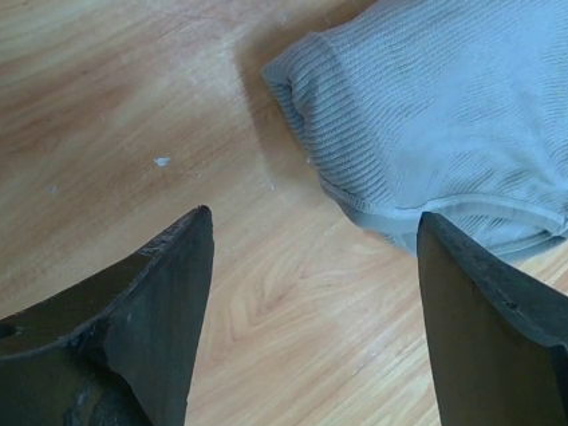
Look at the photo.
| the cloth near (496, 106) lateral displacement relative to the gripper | 0.063 meters right |
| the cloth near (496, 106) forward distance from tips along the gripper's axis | 0.062 meters |
